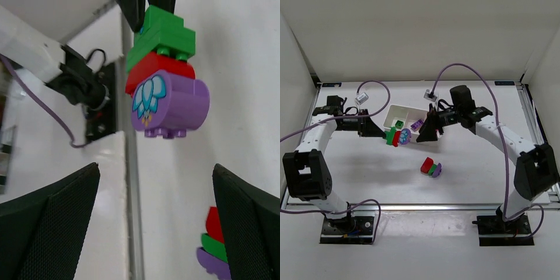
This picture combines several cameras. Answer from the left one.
Q: my fingertips and the red brick at (156, 69): how far apart? Answer in centimeters.
A: 6.8
